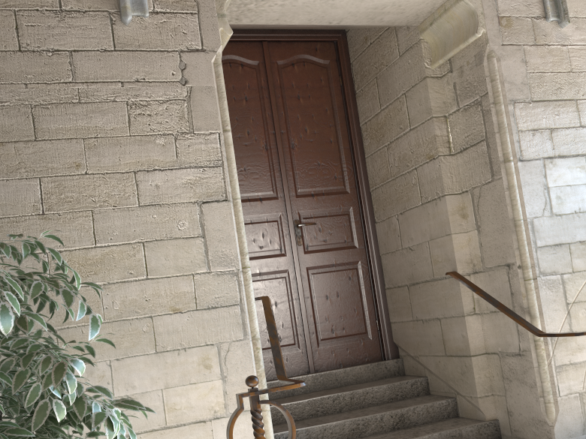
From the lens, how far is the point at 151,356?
7.81 feet

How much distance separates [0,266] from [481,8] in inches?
93.5

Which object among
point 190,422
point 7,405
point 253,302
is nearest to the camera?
point 7,405

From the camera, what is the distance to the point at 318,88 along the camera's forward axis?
4182mm

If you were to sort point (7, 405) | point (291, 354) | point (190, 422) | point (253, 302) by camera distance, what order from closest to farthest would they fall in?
point (7, 405), point (190, 422), point (253, 302), point (291, 354)

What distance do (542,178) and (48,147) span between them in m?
2.16

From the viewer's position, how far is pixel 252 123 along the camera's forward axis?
3.98 metres

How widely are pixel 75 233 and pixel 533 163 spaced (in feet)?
6.74

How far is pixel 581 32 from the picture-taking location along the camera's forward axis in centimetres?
336

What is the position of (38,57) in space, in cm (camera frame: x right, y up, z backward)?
(-92, 59, -244)

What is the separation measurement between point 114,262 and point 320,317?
5.81 feet

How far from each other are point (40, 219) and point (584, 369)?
2.42 metres

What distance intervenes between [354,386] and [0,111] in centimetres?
234

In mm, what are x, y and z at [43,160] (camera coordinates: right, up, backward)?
(-893, 210, -2378)

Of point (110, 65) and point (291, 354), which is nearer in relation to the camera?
point (110, 65)

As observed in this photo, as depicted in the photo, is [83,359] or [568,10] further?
[568,10]

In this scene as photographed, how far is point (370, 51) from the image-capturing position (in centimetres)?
401

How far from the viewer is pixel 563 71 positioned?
3.28 meters

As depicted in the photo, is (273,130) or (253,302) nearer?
(253,302)

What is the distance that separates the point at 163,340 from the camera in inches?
94.7

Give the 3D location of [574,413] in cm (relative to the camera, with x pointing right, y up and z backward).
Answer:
(126, -87, -297)

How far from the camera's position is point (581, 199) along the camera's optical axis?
10.5 ft

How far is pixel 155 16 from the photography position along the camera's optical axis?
262 cm
